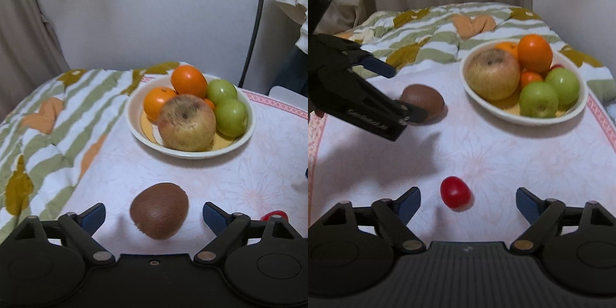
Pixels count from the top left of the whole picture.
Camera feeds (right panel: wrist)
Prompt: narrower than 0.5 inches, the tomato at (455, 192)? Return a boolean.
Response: false

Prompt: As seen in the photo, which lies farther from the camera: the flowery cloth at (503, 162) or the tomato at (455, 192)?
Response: the flowery cloth

